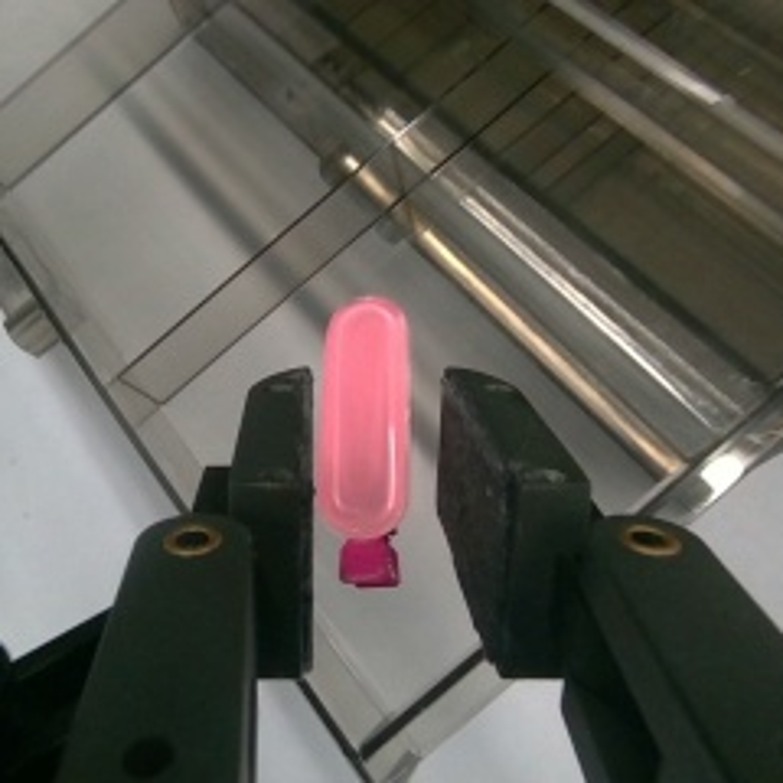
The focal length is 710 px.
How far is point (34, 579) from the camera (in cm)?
20.5
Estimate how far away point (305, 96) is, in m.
0.241
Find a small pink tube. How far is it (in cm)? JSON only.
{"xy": [363, 415], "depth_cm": 9.8}
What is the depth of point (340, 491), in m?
0.095
